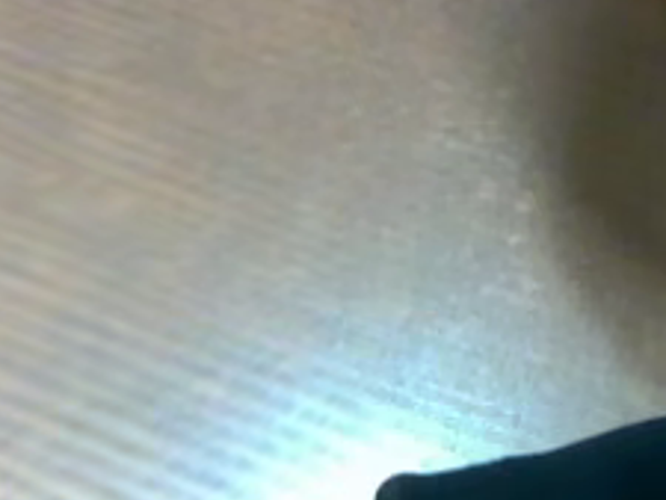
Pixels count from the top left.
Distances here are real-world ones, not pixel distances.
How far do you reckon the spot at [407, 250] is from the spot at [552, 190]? 3.9 cm.
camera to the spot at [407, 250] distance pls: 24.3 cm.
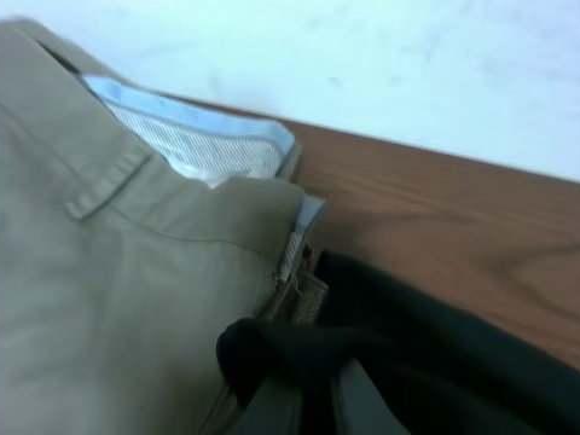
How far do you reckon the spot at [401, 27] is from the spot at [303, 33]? 6.4 cm.
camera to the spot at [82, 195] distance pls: 19.4 cm.
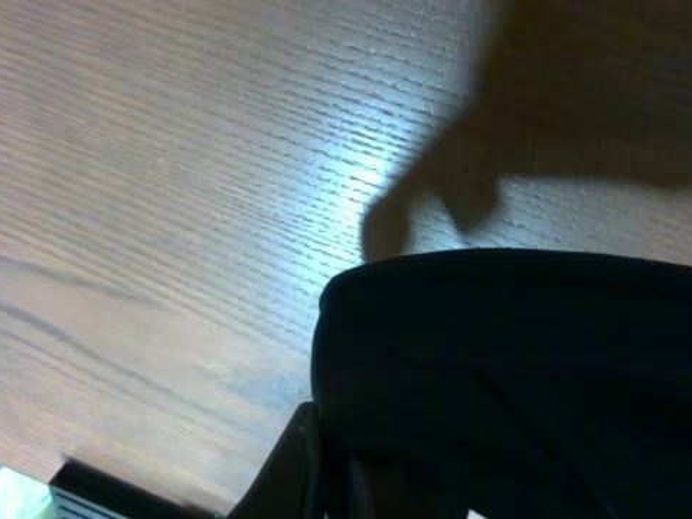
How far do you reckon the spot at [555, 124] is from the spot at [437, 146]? 3.7 cm.
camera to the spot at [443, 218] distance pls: 17.6 cm.
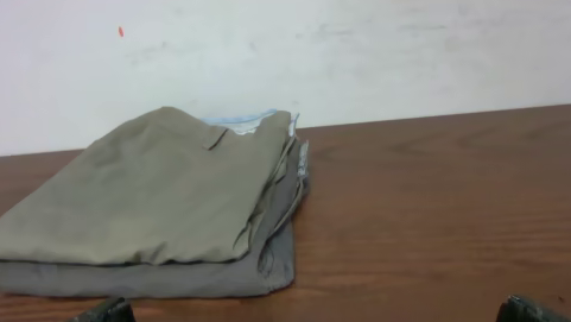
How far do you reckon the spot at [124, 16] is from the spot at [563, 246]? 58.8 cm.
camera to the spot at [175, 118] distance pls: 51.6 cm.
